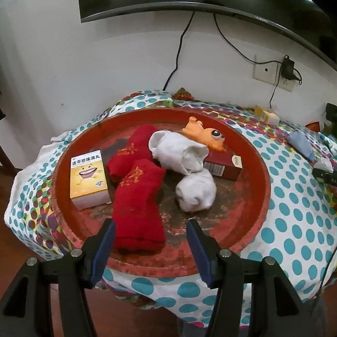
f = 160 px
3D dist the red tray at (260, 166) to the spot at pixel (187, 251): 16 centimetres
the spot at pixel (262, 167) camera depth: 21 centimetres
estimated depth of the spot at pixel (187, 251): 16 centimetres
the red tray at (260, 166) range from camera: 21 centimetres
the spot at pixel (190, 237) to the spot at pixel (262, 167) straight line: 17 centimetres
